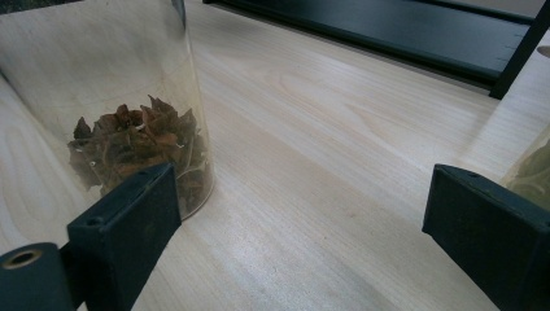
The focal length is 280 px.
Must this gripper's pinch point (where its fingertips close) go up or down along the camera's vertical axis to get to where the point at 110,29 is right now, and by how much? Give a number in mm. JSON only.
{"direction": "up", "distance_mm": 43}

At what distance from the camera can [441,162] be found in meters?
0.177

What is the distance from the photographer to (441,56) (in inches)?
10.03

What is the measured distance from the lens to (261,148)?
0.186 metres

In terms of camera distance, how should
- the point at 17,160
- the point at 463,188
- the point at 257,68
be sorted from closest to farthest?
the point at 463,188, the point at 17,160, the point at 257,68

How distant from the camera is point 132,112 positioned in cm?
9.9

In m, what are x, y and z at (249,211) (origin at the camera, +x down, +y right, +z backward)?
(0.030, -0.013, -0.150)

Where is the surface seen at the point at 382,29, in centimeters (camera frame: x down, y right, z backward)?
(-14.6, 12.4, -32.4)

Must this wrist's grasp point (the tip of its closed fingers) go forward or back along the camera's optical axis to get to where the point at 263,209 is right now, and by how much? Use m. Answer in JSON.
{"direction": "forward", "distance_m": 0.039}

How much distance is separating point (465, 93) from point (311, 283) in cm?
21.6

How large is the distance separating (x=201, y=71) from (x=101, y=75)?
0.180 m

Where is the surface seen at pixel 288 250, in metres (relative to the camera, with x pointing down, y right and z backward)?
(0.045, 0.007, -0.134)

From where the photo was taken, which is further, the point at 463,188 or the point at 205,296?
the point at 205,296

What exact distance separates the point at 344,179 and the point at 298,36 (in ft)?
0.722

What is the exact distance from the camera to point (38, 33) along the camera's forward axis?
0.247 feet

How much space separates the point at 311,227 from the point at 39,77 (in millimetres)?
123

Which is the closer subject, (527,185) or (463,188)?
(463,188)

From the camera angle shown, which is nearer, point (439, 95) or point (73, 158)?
point (73, 158)

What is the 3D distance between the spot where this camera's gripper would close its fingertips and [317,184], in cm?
5.4

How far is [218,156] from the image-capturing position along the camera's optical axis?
180 millimetres

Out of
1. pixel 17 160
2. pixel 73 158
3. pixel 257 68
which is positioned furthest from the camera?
pixel 257 68

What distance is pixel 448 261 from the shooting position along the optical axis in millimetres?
131

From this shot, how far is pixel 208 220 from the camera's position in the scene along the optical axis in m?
0.145

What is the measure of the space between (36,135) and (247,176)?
0.148 m

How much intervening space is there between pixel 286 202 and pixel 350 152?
0.059 m

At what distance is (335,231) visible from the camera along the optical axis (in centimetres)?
14.2

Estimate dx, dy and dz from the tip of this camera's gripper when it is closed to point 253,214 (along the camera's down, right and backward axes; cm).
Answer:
(2.5, -2.0, -3.6)
